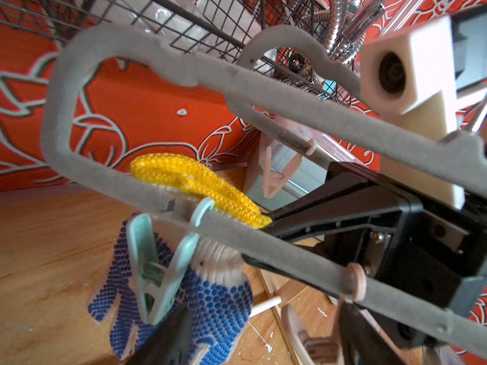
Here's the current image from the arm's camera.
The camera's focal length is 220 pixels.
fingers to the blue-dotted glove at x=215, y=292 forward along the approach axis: 0.8 inches
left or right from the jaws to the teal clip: Left
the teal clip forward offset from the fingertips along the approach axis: 0.4 inches
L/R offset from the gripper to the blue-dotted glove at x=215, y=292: Left 1.0 inches
